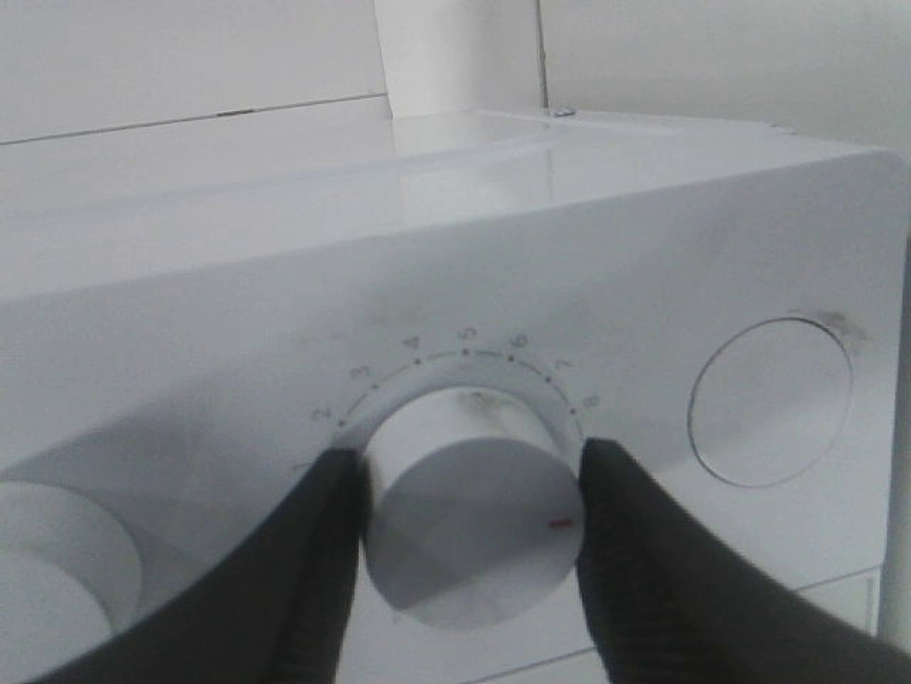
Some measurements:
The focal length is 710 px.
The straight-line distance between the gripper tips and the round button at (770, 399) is 6.3 cm.
